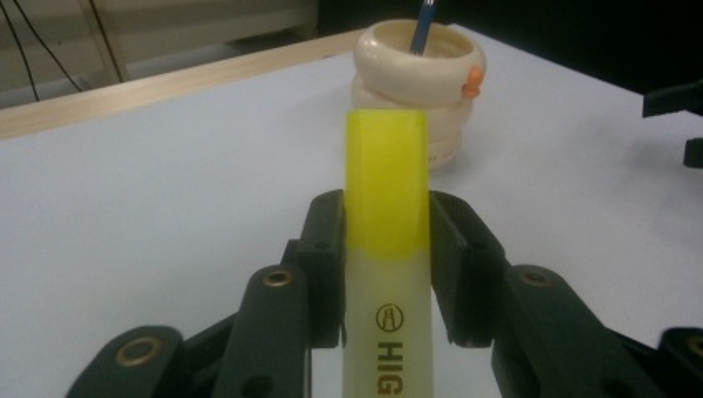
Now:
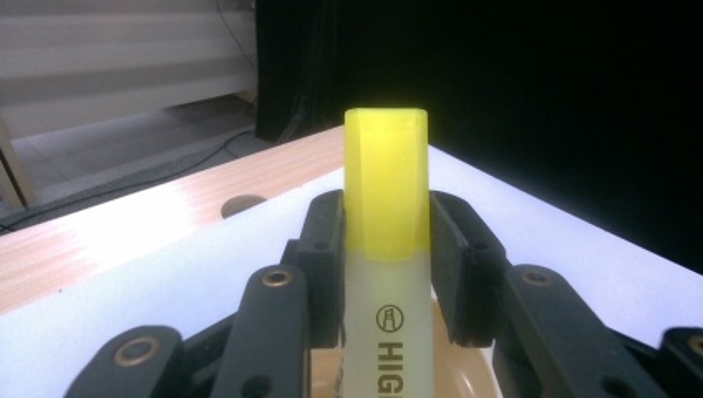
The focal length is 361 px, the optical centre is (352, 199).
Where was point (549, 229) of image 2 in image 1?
[553, 75]
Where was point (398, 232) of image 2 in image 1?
moved
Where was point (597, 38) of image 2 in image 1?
out of view
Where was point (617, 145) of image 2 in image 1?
[642, 33]
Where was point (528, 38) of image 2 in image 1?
out of view
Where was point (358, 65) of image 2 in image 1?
out of view
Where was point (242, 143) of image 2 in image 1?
hidden
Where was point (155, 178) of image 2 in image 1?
hidden
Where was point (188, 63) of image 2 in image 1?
out of view
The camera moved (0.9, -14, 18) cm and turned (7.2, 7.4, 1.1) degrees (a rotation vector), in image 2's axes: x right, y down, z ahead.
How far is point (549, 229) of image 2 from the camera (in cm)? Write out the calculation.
In image 1: (553, 75)
Lens distortion: small
Corrected for the turn = (553, 75) rotated by (-7.2, -7.4, -1.1) degrees = (489, 126)
Shift in y = 126 - 229 = -103 px
Pixels from centre = 126 - 199 = -73 px
Depth = (focal length * move down - pixels from centre * move ahead) / shift = (361 * (-14) - (-73) * 18) / (-103) = (-5054 - (-1314)) / (-103) = -3740 / (-103) = 36.3 cm
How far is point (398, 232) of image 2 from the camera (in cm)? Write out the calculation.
In image 1: it moved, so can't triangulate
Depth: about 9.7 cm
